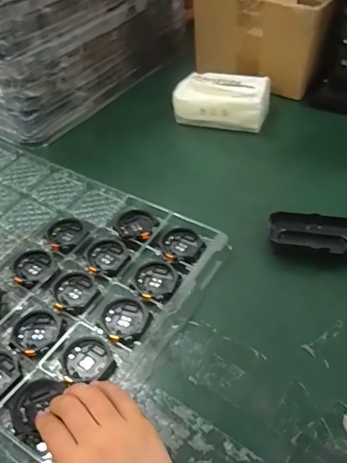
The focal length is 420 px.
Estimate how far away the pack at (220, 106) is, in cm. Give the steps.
Opposite edges: (171, 97), (269, 106)
Real size ≈ 16.0 cm
Size in the image = √((269 - 171)² + (106 - 97)²) = 98 px
Depth = focal length · real size / size in the image = 420 · 16.0 / 98 = 68.6 cm
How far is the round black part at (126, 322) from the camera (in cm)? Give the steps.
Opposite edges: (100, 320), (151, 320)
Real size ≈ 5.3 cm
Size in the image = 151 - 100 = 51 px
Depth = focal length · real size / size in the image = 420 · 5.3 / 51 = 43.6 cm
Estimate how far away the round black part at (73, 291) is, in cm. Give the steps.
Opposite edges: (53, 292), (99, 292)
Real size ≈ 5.2 cm
Size in the image = 99 - 53 = 46 px
Depth = focal length · real size / size in the image = 420 · 5.2 / 46 = 47.5 cm
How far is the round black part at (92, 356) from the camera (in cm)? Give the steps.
Opposite edges: (61, 360), (115, 360)
Real size ≈ 5.3 cm
Size in the image = 115 - 61 = 54 px
Depth = focal length · real size / size in the image = 420 · 5.3 / 54 = 41.2 cm
